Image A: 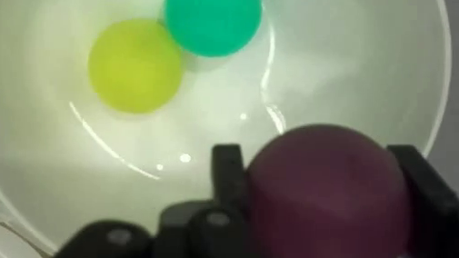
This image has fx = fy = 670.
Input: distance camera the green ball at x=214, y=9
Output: About 262 mm
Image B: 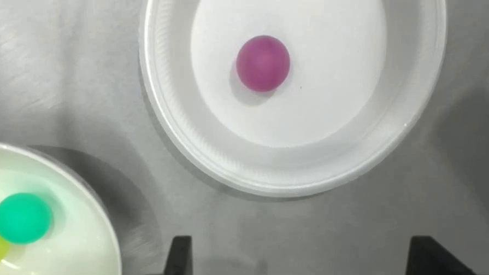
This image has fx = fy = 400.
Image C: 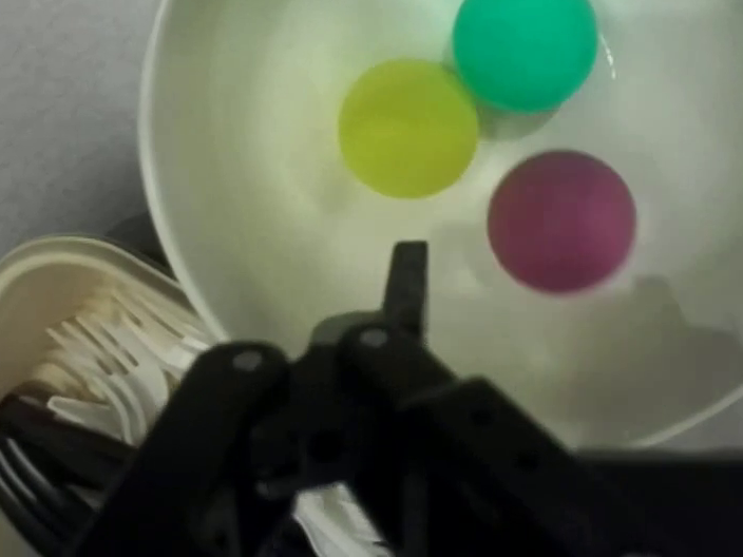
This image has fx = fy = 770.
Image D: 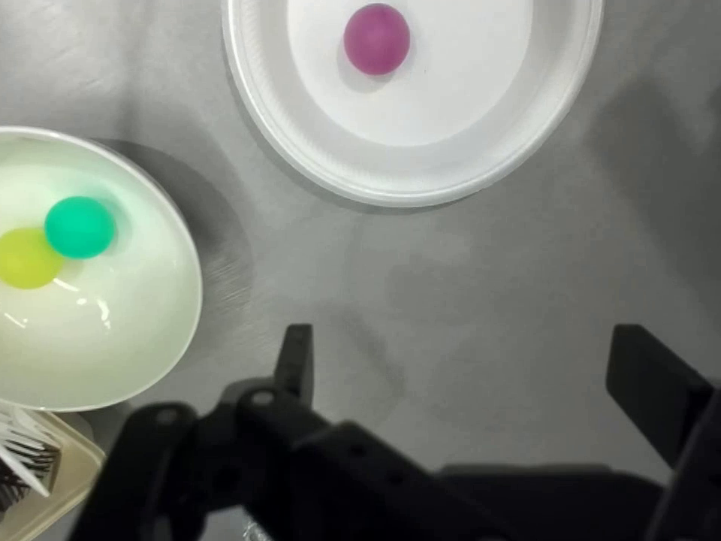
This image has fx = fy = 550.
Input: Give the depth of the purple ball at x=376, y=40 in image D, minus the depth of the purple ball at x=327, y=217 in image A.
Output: 171 mm
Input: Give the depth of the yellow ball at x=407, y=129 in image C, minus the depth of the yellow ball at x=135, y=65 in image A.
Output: -59 mm
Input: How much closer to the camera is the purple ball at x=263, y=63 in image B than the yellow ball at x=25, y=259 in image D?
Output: 63 mm
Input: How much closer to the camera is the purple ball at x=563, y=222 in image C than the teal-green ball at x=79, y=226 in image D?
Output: 108 mm
